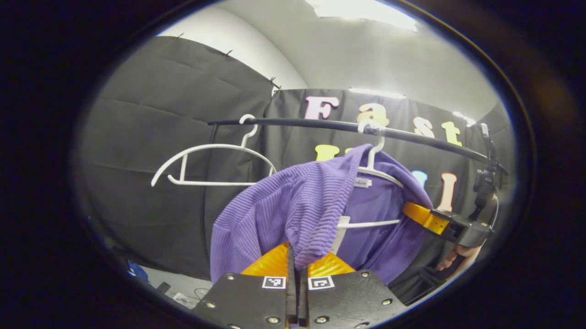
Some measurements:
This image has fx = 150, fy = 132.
Estimate the distance that separates the purple ribbed sweater at (283,206) and the black rail at (320,124).
(A) 13 centimetres (B) 19 centimetres
(B) 19 centimetres
What is the depth value of the black rail at (320,124)?
(A) 28 centimetres (B) 49 centimetres
(A) 28 centimetres
Please tell me whether the surface at (306,67) or the purple ribbed sweater at (283,206) is farther from the camera.
(A) the purple ribbed sweater at (283,206) (B) the surface at (306,67)
(B) the surface at (306,67)
Quick one: the surface at (409,155) or the surface at (323,66), which is farther out from the camera?
(A) the surface at (409,155) (B) the surface at (323,66)
(B) the surface at (323,66)
distance camera the surface at (294,177)
(A) 19 centimetres (B) 26 centimetres
(A) 19 centimetres
